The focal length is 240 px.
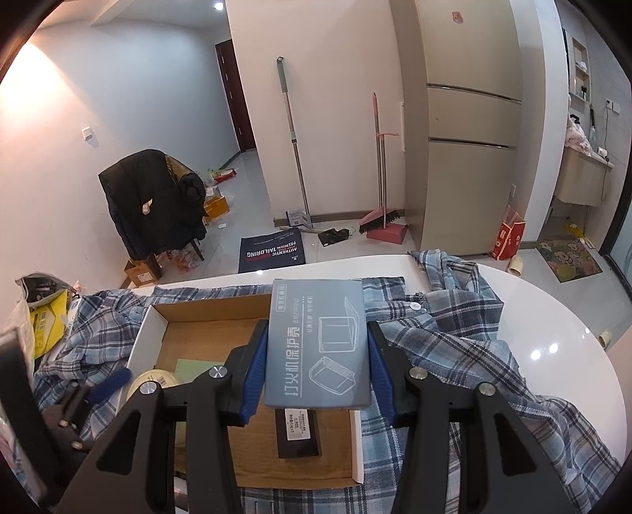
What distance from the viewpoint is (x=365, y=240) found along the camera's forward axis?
4.998ft

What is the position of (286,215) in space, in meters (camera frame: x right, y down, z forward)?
(-0.207, -0.356, 1.741)

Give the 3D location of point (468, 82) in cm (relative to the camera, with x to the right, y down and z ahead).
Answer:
(64.1, -75.7, 64.1)

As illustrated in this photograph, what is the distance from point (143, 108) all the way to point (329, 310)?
8.906 ft

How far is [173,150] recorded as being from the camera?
215.4 centimetres

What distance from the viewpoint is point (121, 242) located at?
1.522m

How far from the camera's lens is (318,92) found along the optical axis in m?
1.149

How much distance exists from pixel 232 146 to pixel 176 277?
2925mm

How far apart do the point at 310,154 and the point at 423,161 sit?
27.79 inches

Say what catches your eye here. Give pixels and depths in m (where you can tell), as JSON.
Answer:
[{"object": "cardboard box", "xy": [205, 328], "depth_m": 0.270}, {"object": "white rounded table", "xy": [553, 316]}, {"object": "cream container", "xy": [164, 377], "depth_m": 0.167}, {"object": "black rectangular case", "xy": [298, 431], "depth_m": 0.164}, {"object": "flat grey-blue carton", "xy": [320, 344], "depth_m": 0.104}, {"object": "blue plaid shirt", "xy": [442, 340], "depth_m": 0.191}]

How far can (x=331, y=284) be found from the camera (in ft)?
0.397

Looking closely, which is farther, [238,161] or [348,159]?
[238,161]

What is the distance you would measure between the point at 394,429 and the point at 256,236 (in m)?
1.709

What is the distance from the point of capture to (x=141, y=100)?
150.3cm

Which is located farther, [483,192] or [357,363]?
[483,192]

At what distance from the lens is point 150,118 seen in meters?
1.692

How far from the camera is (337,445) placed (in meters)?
0.164

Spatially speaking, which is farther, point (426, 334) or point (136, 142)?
point (136, 142)
